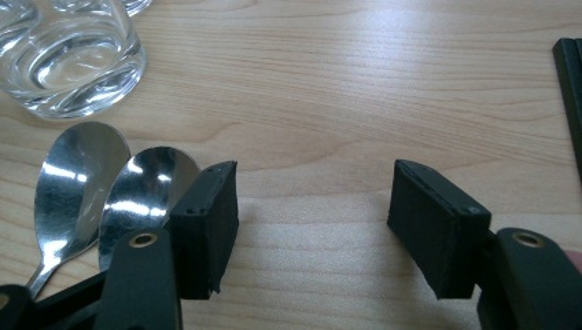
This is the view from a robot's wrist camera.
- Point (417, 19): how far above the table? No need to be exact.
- Its height is 0 inches.
